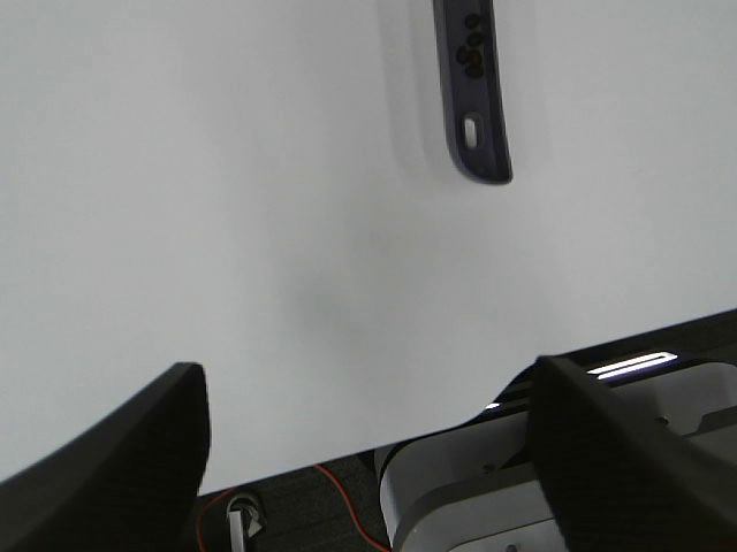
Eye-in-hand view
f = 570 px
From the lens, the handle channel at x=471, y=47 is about thirty-one centimetres away.
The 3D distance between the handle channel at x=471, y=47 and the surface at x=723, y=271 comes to nineteen centimetres.
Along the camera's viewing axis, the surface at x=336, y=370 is thirty-two centimetres out.
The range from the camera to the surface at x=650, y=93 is thirty-two centimetres.
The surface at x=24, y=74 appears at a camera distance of thirty-one centimetres.
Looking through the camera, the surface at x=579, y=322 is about thirty-two centimetres away.
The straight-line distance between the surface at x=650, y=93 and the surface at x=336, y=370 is twenty-three centimetres.
